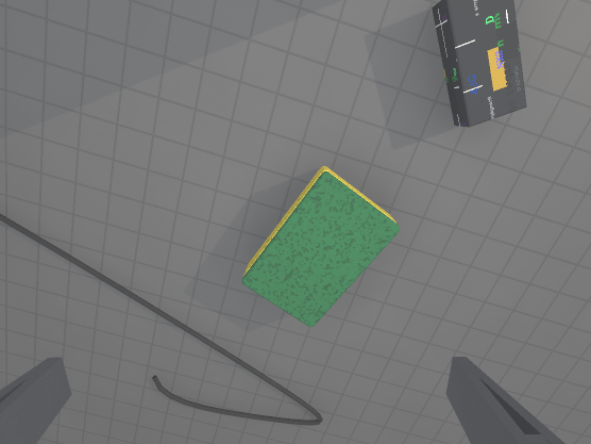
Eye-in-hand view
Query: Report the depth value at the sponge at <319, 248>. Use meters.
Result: 0.21
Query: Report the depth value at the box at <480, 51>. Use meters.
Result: 0.18
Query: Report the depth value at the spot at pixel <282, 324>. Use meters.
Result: 0.26
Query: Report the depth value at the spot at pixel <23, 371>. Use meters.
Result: 0.28
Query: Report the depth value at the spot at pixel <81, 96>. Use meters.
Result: 0.21
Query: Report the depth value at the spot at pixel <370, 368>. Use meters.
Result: 0.27
